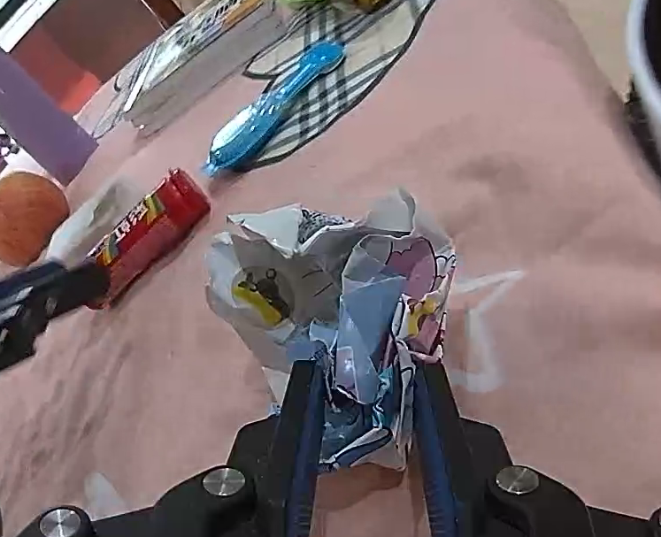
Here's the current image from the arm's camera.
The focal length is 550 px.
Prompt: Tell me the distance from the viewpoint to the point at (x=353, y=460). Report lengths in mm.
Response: 119 millimeters.

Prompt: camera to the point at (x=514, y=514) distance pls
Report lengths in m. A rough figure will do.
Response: Estimated at 0.07 meters.

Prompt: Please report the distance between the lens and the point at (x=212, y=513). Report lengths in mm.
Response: I'd estimate 72 millimeters.

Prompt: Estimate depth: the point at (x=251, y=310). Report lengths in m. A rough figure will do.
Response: It's about 0.13 meters away.

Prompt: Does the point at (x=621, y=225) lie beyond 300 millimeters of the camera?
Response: No.

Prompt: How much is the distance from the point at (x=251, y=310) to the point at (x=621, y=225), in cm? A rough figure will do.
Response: It's about 10 centimeters.

